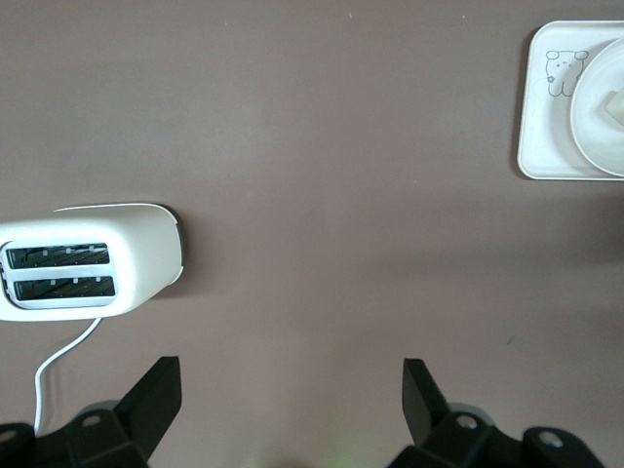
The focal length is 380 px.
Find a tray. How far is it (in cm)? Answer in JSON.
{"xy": [549, 153], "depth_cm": 56.9}
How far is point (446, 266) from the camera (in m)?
0.609
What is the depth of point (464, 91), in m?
0.559
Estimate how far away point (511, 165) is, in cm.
57.8
